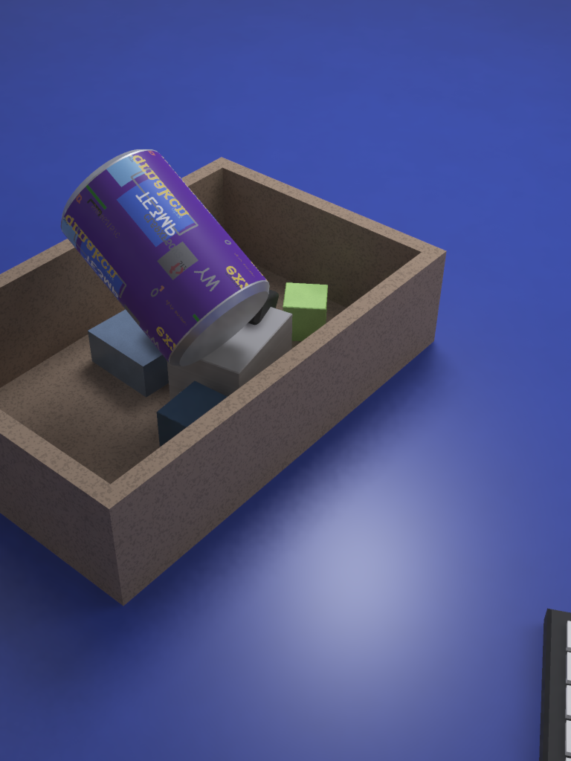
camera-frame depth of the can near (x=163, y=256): 55 cm
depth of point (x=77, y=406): 64 cm
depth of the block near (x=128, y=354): 64 cm
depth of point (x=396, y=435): 63 cm
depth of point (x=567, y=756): 45 cm
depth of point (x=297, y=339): 70 cm
